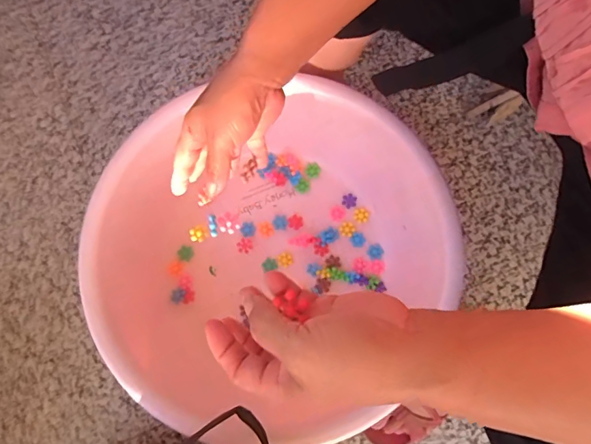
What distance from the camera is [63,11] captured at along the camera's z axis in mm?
790

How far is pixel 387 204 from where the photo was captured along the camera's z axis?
0.72 meters

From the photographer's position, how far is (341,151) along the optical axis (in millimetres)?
735

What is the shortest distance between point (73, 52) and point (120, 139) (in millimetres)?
195

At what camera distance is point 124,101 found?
75.5 centimetres

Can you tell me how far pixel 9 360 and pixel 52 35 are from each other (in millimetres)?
575

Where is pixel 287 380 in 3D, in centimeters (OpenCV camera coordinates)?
(-0.4, 8.8, 23.4)

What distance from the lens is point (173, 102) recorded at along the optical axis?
57.6cm

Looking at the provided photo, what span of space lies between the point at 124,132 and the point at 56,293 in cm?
29.5

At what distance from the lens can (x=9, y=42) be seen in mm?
785

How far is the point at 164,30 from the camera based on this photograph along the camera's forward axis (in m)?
0.79

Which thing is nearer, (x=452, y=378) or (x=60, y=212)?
(x=452, y=378)

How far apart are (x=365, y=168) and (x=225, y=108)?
445mm

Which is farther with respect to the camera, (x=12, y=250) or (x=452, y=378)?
(x=12, y=250)

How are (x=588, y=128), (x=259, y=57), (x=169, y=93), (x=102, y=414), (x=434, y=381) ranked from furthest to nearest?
1. (x=169, y=93)
2. (x=102, y=414)
3. (x=259, y=57)
4. (x=588, y=128)
5. (x=434, y=381)

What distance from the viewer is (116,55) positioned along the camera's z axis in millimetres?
771

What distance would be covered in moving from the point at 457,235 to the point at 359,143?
24.9 cm

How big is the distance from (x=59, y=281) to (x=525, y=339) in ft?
2.29

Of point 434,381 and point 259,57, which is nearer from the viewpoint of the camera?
point 434,381

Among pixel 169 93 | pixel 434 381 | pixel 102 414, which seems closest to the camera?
pixel 434 381

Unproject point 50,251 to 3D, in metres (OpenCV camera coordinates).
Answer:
(-0.411, 0.050, 0.710)

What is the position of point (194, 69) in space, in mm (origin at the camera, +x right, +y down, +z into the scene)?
(-183, -277, 770)

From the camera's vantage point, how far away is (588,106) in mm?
261
